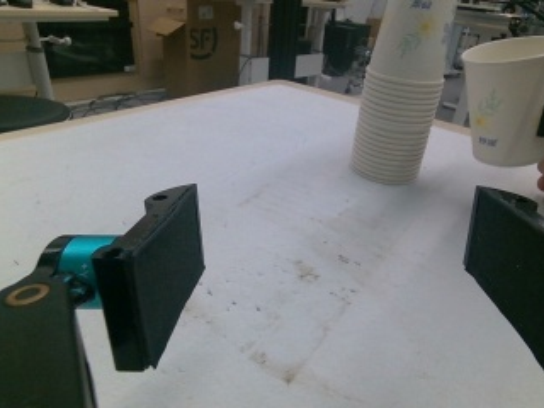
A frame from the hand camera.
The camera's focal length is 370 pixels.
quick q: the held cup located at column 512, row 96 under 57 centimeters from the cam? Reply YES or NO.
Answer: YES
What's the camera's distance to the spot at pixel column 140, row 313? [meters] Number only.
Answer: 0.070
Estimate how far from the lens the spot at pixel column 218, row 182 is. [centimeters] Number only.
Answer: 33.4
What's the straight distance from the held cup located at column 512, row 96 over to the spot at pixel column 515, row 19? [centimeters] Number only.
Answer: 140.2
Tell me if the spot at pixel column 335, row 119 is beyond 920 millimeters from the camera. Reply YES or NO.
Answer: NO
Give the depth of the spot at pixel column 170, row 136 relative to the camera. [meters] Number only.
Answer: 0.417
